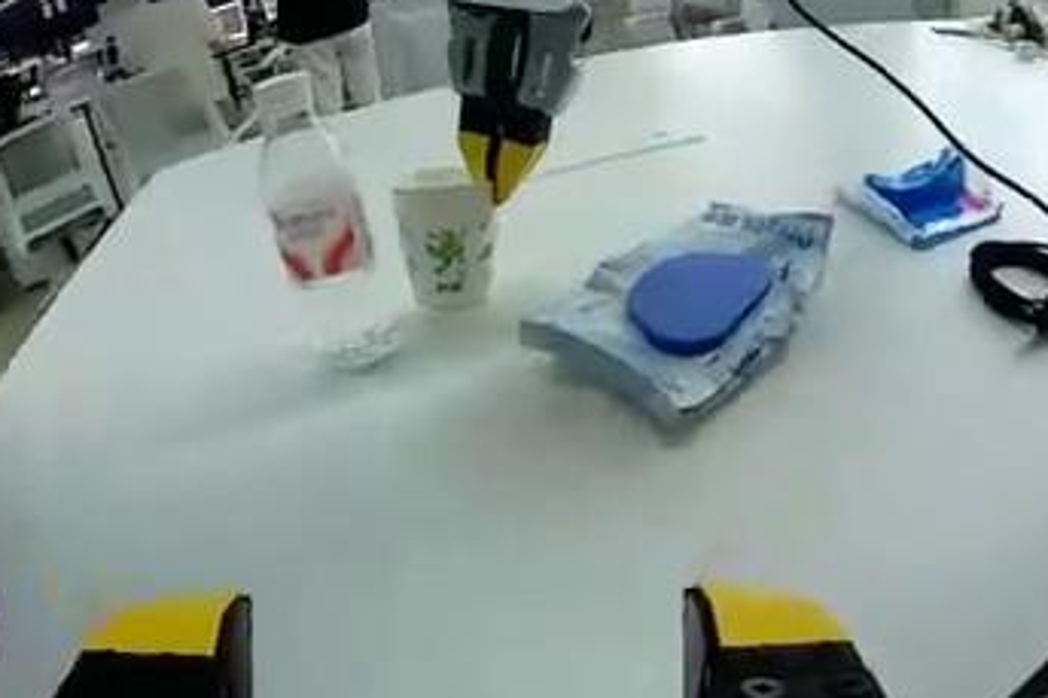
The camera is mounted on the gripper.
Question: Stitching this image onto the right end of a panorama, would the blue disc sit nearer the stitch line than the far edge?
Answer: no

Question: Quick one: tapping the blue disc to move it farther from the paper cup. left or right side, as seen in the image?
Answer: left

